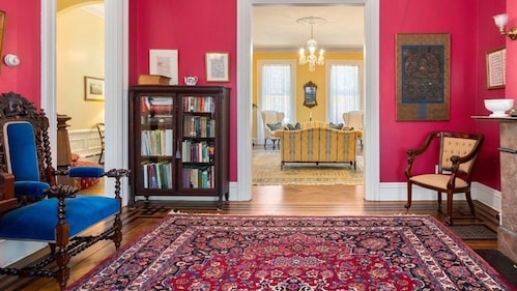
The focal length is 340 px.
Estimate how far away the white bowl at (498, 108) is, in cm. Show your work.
Edges: (484, 105), (513, 105)
Real size ≈ 23.5 cm
Size in pixels = 513 − 484 = 29 px
Depth = focal length × real size ÷ size in pixels = 340 × 23.5 ÷ 29 = 275.5 cm
